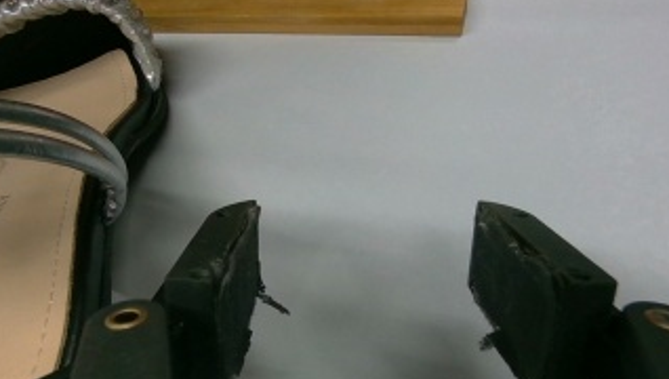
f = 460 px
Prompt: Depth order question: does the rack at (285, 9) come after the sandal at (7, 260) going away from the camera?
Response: Yes

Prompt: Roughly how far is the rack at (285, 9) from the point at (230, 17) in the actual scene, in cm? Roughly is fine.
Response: 3 centimeters

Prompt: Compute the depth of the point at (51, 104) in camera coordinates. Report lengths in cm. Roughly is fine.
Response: 19 centimeters

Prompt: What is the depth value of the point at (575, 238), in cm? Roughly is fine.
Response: 13 centimeters

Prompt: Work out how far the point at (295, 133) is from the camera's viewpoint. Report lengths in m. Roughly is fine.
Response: 0.18 meters

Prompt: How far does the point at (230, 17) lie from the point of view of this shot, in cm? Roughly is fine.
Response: 22 centimeters

